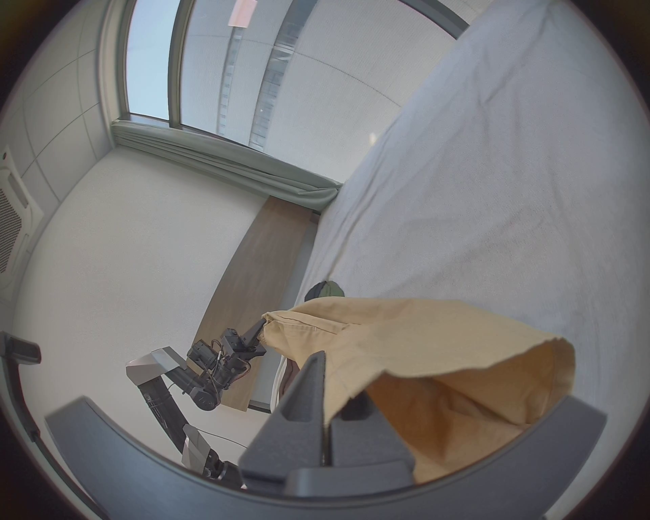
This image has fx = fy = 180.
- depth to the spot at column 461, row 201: 24 cm
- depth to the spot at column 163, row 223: 99 cm
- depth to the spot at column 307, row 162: 123 cm
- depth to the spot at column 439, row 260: 25 cm
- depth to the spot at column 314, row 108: 94 cm
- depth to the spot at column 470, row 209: 22 cm
